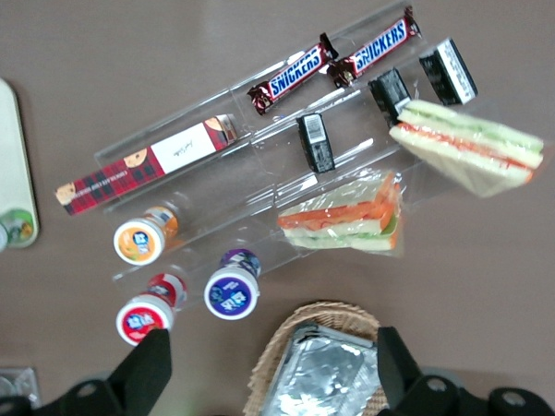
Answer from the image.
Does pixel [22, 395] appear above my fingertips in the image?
no
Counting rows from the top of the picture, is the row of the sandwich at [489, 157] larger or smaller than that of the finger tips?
smaller
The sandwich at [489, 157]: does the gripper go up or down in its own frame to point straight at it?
up
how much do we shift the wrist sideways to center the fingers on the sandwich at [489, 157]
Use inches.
7.6 inches right
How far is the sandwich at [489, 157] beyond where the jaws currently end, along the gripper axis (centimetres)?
about 20.0 centimetres
